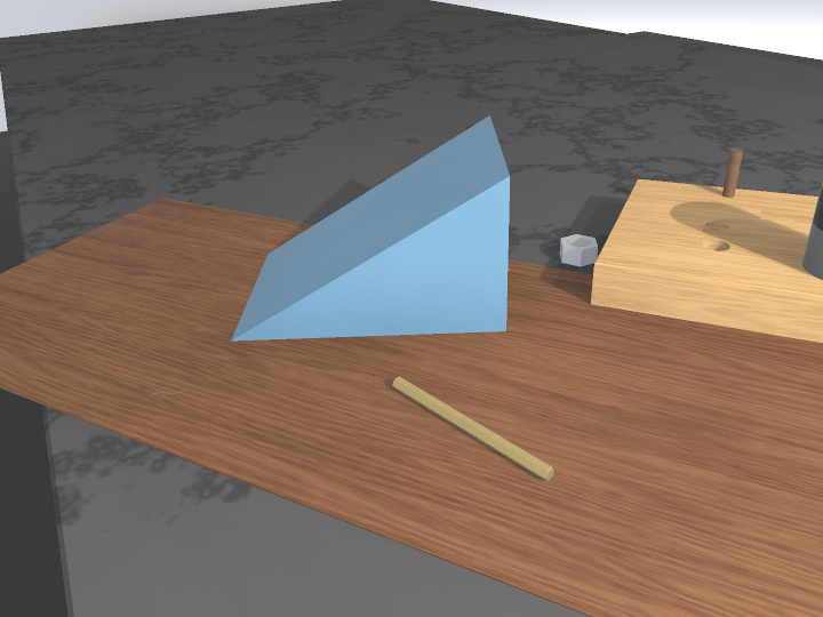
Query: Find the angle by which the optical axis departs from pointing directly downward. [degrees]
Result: 60 degrees
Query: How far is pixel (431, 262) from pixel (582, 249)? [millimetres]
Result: 111 mm
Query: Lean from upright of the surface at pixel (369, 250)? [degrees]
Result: 60 degrees
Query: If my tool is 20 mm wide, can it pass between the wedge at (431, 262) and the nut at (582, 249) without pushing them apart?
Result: Yes
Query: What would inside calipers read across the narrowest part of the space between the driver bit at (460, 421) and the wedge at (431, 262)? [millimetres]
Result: 40 mm
